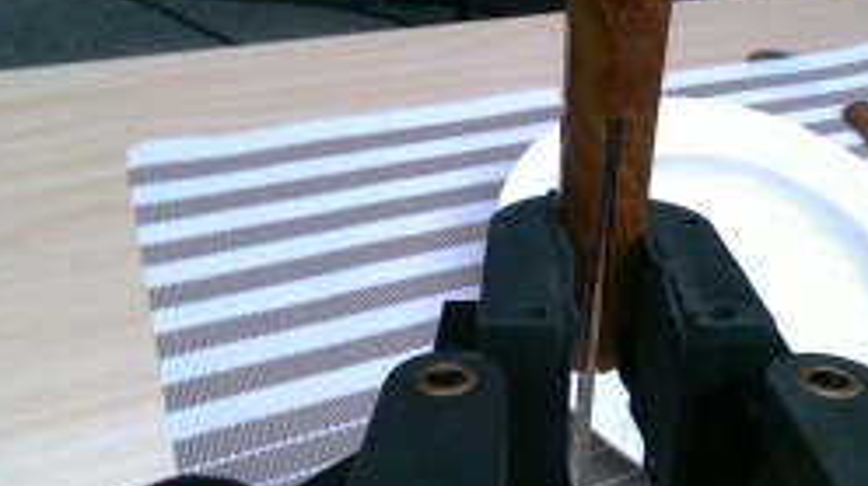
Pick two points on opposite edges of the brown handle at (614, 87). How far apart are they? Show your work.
True span ≈ 1.1 cm
Edge pixels: (564, 85), (658, 89)
Span in the image = sqrt((658 - 564)^2 + (89 - 85)^2) = 94 px
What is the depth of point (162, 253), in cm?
30.8
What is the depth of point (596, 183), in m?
0.092
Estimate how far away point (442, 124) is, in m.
0.387
